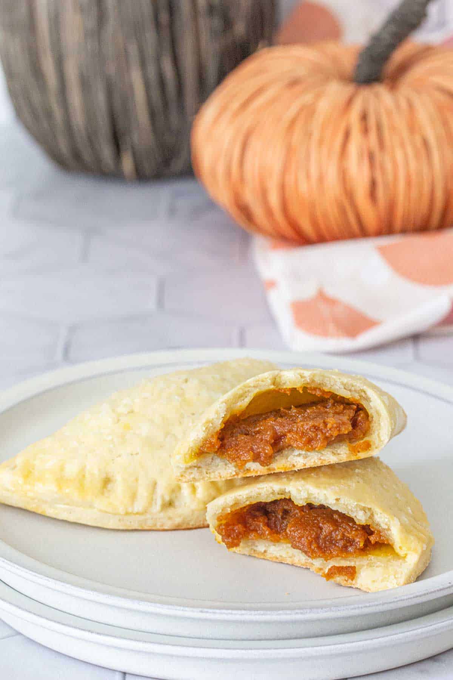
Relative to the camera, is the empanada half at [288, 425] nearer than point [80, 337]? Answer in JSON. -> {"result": true}
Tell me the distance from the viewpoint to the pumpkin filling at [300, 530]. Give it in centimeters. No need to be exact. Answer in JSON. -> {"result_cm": 44}
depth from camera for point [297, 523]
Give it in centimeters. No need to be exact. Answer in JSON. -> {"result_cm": 44}
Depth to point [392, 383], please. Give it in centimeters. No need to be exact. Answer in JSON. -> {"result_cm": 53}
